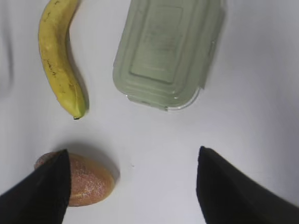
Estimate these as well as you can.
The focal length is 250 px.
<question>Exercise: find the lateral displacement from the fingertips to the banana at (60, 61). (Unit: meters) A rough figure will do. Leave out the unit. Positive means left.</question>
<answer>0.10</answer>
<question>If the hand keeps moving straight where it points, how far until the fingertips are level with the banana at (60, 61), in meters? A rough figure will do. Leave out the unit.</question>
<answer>0.26</answer>
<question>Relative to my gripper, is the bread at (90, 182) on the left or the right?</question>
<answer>left</answer>
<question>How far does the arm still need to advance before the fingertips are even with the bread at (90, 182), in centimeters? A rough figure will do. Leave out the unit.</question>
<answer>14</answer>
